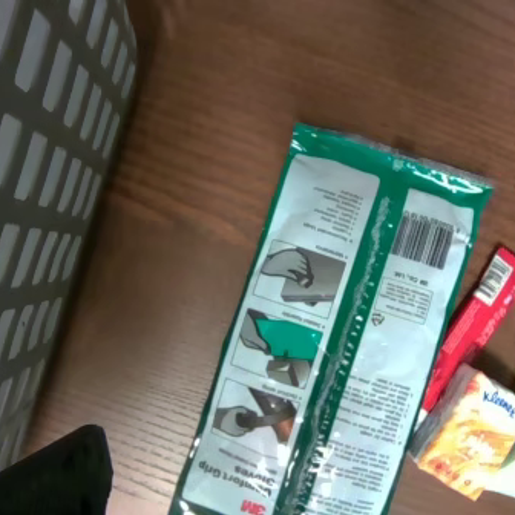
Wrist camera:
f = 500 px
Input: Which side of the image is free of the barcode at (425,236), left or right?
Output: left
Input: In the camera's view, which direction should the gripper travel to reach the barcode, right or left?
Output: right
